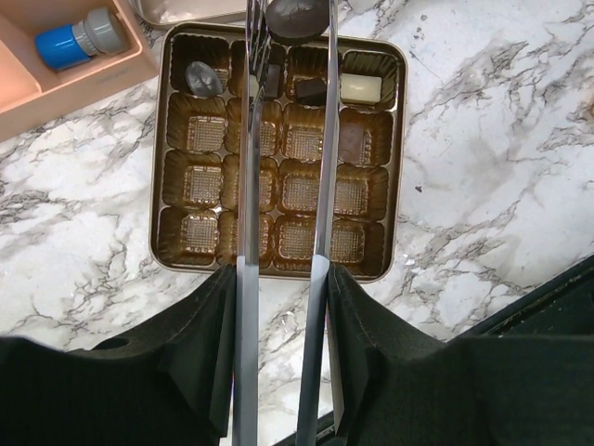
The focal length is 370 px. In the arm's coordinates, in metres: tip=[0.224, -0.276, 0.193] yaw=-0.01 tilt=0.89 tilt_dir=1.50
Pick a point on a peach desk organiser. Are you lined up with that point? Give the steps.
Peach desk organiser: pixel (38, 95)
Spot straight below the gripper: (277, 252)
Error right in the image ≈ -0.182 m
Error up in the image ≈ 0.120 m
Image right, in the arm's axes = (cos(yaw), sin(yaw)) = (cos(-0.01), sin(-0.01)) = (1.000, -0.010)
Image up, in the arm's axes = (-sin(yaw), cos(yaw)) = (0.010, 1.000)
Move = error right × image right + error up × image up = -0.182 × (1.000, -0.010) + 0.120 × (0.010, 1.000) = (-0.181, 0.122) m
Target = tip + move = (0.224, -0.276) + (-0.181, 0.122) = (0.043, -0.154) m
Distance to move = √((-0.181)² + 0.122²) = 0.218 m
Lined up (within 0.02 m)? 0.218 ≥ 0.02, so no
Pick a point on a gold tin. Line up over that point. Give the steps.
Gold tin: pixel (199, 130)
Spot straight below the gripper: (277, 252)
Error right in the image ≈ -0.069 m
Error up in the image ≈ 0.106 m
Image right, in the arm's axes = (cos(yaw), sin(yaw)) = (cos(-0.01), sin(-0.01)) = (1.000, -0.010)
Image up, in the arm's axes = (-sin(yaw), cos(yaw)) = (0.010, 1.000)
Move = error right × image right + error up × image up = -0.069 × (1.000, -0.010) + 0.106 × (0.010, 1.000) = (-0.068, 0.107) m
Target = tip + move = (0.224, -0.276) + (-0.068, 0.107) = (0.156, -0.169) m
Distance to move = √((-0.068)² + 0.107²) = 0.127 m
Already lined up (within 0.02 m)? 0.127 ≥ 0.02, so no
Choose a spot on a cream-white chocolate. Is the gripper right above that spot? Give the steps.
Cream-white chocolate: pixel (357, 88)
Spot straight below the gripper: (277, 252)
Error right in the image ≈ 0.067 m
Error up in the image ≈ 0.139 m
Image right, in the arm's axes = (cos(yaw), sin(yaw)) = (cos(-0.01), sin(-0.01)) = (1.000, -0.010)
Image up, in the arm's axes = (-sin(yaw), cos(yaw)) = (0.010, 1.000)
Move = error right × image right + error up × image up = 0.067 × (1.000, -0.010) + 0.139 × (0.010, 1.000) = (0.068, 0.138) m
Target = tip + move = (0.224, -0.276) + (0.068, 0.138) = (0.292, -0.138) m
Distance to move = √(0.068² + 0.138²) = 0.154 m
Lined up (within 0.02 m)? 0.154 ≥ 0.02, so no
